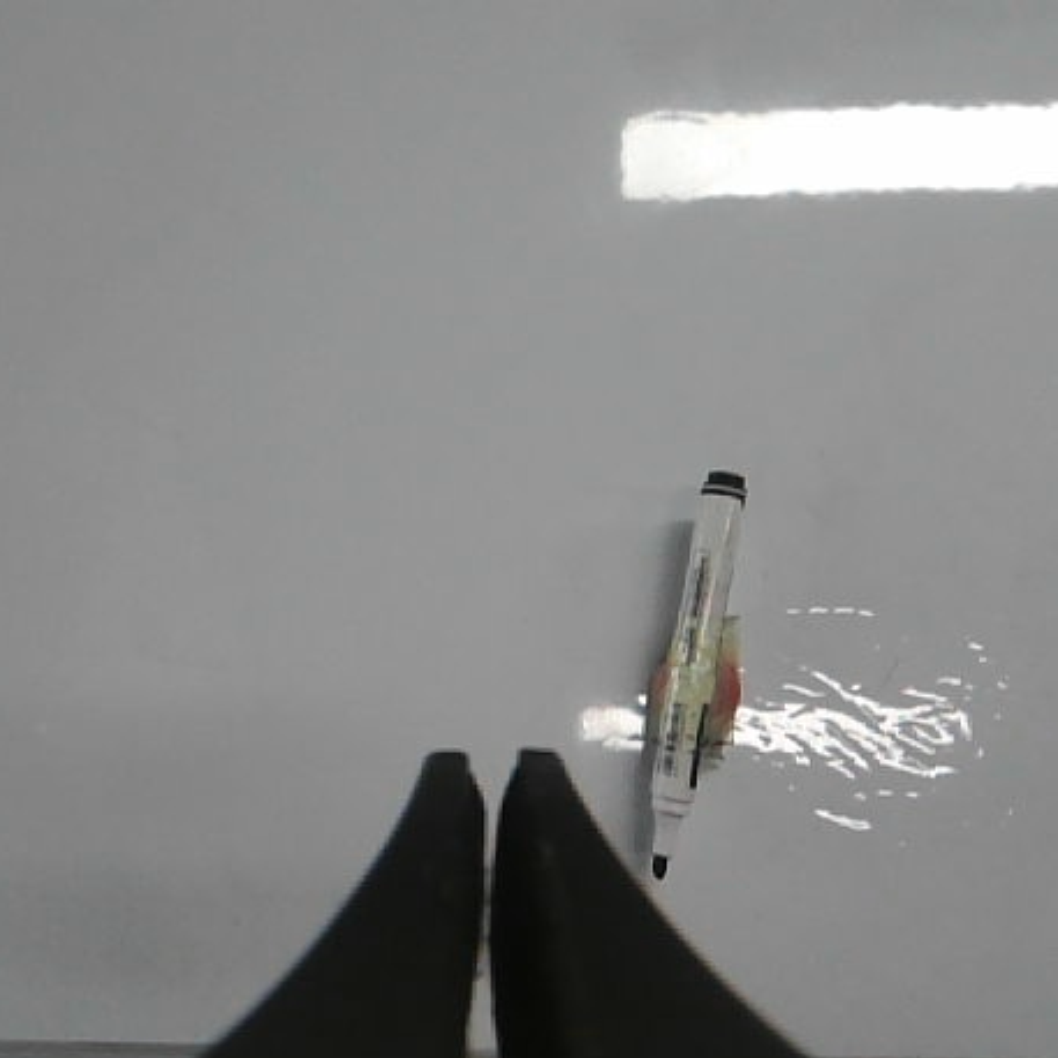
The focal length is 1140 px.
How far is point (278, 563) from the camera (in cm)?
41.5
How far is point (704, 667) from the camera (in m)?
0.39
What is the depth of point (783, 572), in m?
0.41
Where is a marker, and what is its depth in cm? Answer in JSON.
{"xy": [693, 688], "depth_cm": 38.4}
